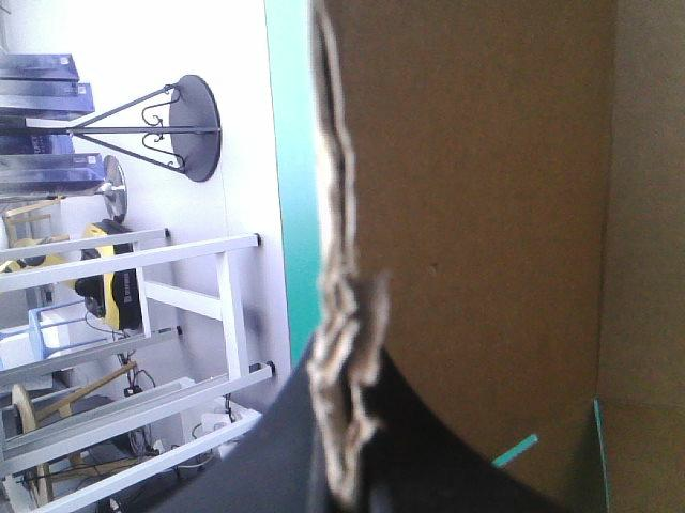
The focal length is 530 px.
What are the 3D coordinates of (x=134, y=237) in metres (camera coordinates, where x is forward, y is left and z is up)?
(2.964, 1.137, -0.042)

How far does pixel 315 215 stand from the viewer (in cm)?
54.7

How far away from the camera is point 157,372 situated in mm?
3296

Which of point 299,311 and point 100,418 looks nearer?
point 299,311

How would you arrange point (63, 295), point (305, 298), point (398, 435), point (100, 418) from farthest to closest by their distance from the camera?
point (63, 295) → point (100, 418) → point (305, 298) → point (398, 435)

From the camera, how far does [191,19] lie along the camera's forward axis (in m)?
2.423

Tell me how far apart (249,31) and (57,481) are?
2699mm

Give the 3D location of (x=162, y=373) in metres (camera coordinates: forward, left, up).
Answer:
(3.253, 1.076, -0.877)

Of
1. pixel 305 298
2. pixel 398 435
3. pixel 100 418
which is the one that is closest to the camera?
pixel 398 435

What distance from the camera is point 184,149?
2591 mm

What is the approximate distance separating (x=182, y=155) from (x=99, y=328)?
177.1 centimetres

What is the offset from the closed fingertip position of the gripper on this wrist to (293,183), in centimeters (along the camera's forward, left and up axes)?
(44.6, 4.9, 8.2)

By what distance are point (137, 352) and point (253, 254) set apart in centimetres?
166.4

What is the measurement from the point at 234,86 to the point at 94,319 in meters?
2.343

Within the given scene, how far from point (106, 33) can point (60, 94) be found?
1.359 metres

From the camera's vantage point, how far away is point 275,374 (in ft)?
7.557

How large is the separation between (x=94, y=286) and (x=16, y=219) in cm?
196.3

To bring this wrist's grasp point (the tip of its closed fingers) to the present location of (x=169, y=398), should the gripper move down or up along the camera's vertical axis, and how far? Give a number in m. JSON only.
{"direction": "down", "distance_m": 0.626}

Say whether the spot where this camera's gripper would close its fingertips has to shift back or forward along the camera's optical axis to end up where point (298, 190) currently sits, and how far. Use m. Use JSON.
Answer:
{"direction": "forward", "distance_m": 0.443}

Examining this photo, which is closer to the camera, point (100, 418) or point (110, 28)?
point (100, 418)

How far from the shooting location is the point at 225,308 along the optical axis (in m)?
2.256

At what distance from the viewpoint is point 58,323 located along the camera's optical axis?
12.943ft

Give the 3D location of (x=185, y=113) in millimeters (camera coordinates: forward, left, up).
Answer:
(2540, 729, 559)

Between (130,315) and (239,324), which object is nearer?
(239,324)

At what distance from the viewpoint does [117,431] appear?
1854 millimetres

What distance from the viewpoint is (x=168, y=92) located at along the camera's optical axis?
2.602 m

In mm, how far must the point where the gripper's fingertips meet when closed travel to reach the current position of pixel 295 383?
29
